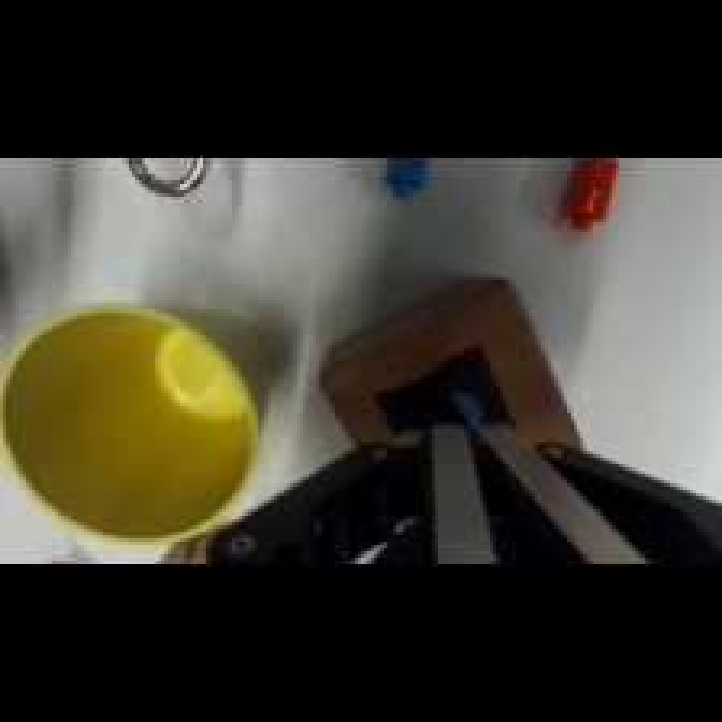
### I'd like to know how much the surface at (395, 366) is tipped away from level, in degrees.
approximately 1°

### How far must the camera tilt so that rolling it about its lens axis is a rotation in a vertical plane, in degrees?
approximately 78°

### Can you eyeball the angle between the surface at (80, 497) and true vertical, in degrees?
approximately 6°

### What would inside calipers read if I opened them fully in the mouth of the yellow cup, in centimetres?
approximately 8 centimeters

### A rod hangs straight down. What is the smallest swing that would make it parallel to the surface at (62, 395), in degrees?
approximately 5°

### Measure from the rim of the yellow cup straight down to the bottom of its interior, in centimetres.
approximately 8 centimeters

